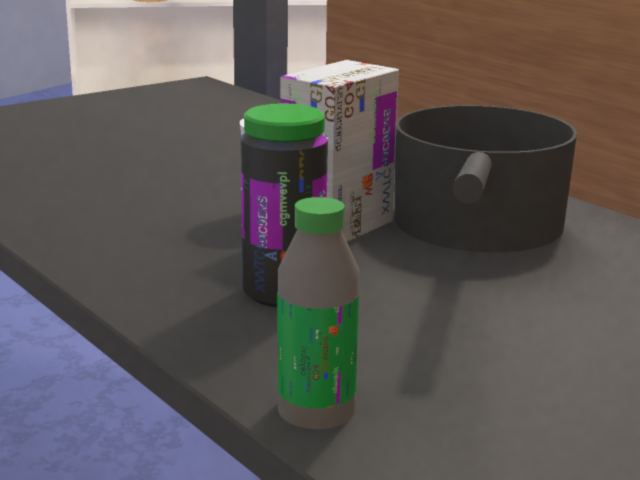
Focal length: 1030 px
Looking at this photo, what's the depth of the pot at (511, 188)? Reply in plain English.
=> Maybe 35.8 inches.
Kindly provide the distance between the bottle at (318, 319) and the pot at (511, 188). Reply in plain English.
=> Best guess: 13.7 inches.
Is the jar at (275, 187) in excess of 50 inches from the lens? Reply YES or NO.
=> NO
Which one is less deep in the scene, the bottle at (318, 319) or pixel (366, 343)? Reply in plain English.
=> The bottle at (318, 319) is closer to the camera.
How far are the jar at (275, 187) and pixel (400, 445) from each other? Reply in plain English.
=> My estimate is 9.2 inches.
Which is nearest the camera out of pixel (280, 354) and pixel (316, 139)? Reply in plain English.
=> I'd say pixel (280, 354).
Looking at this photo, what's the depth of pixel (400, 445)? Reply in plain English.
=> Its depth is about 25.0 inches.
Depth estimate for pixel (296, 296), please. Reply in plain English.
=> Maybe 24.5 inches.
